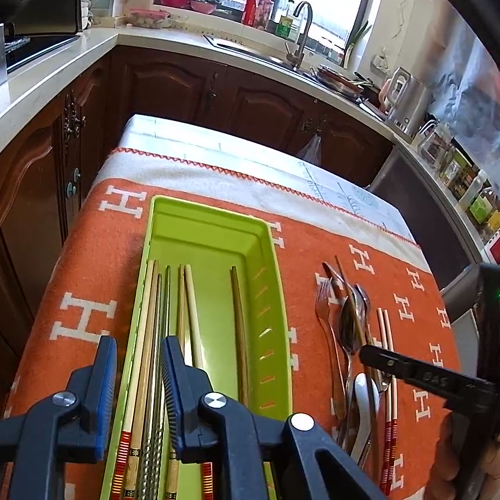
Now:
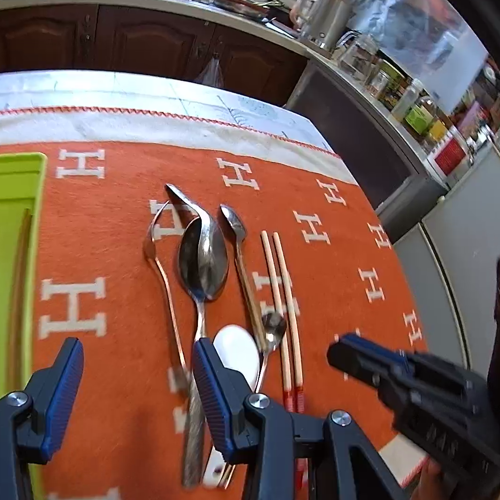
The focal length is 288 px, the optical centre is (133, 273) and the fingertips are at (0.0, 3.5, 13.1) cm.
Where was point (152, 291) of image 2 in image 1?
[322, 342]
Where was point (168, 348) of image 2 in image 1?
[331, 384]
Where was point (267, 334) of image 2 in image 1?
[382, 382]
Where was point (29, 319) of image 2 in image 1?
[272, 355]
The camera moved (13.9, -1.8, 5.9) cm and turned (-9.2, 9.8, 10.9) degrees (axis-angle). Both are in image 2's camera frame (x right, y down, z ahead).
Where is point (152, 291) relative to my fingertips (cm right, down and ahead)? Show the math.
Match in image 1: (322, 342)
Lens distortion: too large to triangulate
Depth ≈ 21.6 cm
Right of the camera = (x - centre x) * depth / focal length = (152 - 133) * 21.6 / 288 = 1.4 cm
Down from the camera = (y - centre y) * depth / focal length = (291 - 273) * 21.6 / 288 = 1.4 cm
Offset = (right, down, depth) - fingertips = (1.4, 1.4, 21.6) - (0.0, 3.5, 13.1) = (1.4, -2.1, 8.5) cm
Between the fingers? no
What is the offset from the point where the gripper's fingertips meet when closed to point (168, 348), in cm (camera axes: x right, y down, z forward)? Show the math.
Match in image 1: (331, 384)
Lens distortion: too large to triangulate
Depth ≈ 19.8 cm
Right of the camera ≈ 2.5 cm
Down from the camera ≈ 5.3 cm
Offset = (right, down, depth) - fingertips = (2.5, 5.3, 19.8) - (0.0, 3.5, 13.1) = (2.5, 1.8, 6.7) cm
Between the fingers? no
